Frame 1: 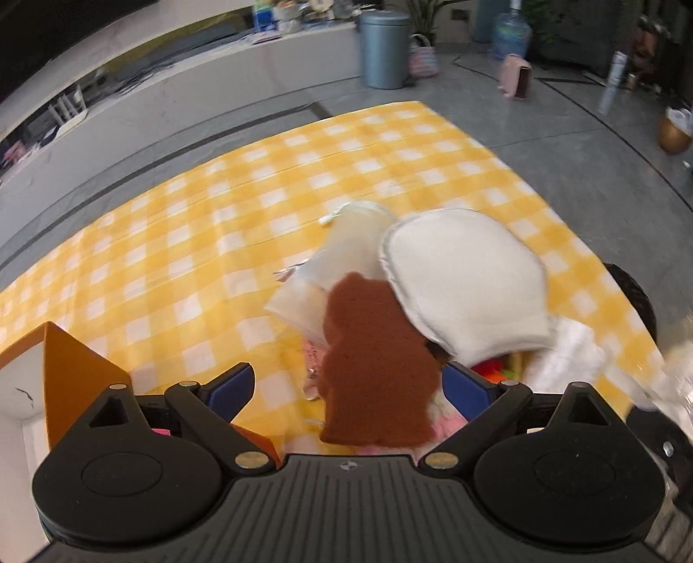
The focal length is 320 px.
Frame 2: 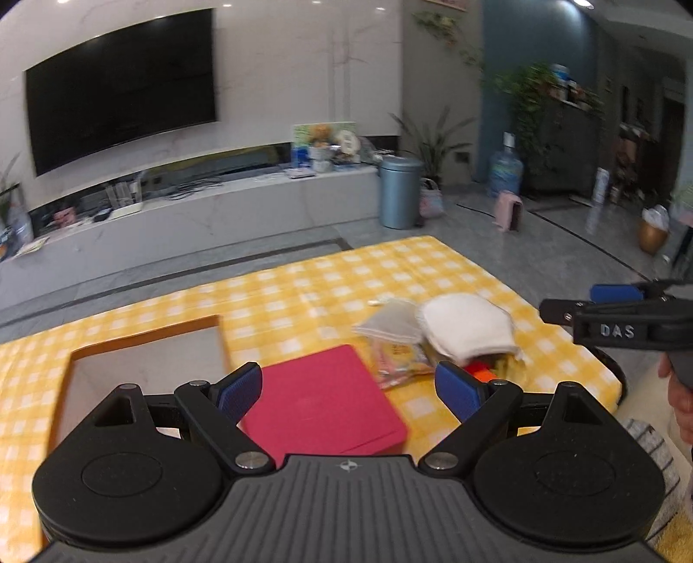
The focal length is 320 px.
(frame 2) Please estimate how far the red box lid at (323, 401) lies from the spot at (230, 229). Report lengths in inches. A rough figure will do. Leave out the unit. 62
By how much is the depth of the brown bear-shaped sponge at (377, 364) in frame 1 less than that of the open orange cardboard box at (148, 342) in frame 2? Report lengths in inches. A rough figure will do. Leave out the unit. 5
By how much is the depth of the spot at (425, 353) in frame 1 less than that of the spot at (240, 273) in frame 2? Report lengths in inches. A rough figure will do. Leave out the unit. 48
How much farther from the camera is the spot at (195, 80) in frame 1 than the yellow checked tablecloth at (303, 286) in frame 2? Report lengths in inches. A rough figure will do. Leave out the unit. 20
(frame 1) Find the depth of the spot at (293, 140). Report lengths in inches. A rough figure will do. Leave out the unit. 17
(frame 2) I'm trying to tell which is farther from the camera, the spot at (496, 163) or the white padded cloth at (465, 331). spot at (496, 163)
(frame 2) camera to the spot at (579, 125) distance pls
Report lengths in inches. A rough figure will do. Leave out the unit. 85
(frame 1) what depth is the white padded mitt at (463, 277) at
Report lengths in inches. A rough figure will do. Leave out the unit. 9
